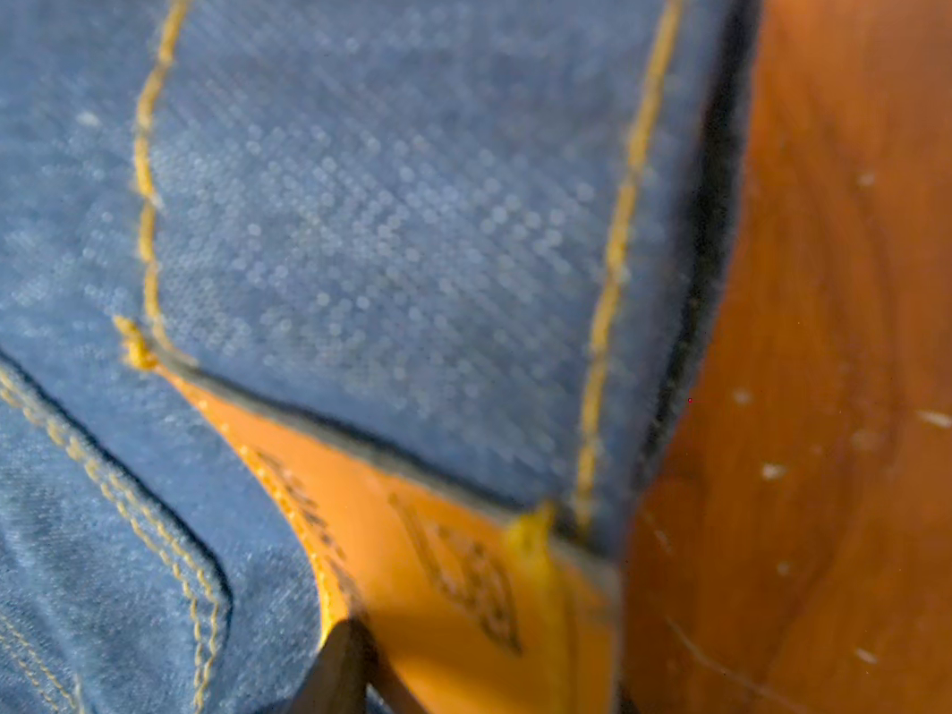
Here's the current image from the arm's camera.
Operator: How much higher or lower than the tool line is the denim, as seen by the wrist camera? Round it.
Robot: For the arm to point straight at the denim, its up/down shift in the gripper's own frame is 8 centimetres up.
